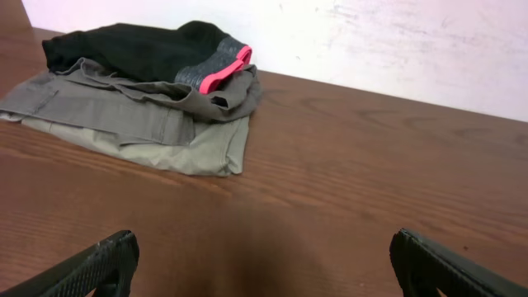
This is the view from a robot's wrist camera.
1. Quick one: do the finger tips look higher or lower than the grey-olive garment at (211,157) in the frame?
The finger tips are lower in the frame.
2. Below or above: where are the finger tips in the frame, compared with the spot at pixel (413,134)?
The finger tips appear below the spot at pixel (413,134) in the frame.
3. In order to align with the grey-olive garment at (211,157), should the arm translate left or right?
Left, as far as I can tell.
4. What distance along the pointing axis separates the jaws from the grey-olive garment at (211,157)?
Estimated 211 mm.
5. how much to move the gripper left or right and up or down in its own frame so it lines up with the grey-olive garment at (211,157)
Go 64 mm to the left and 77 mm down.
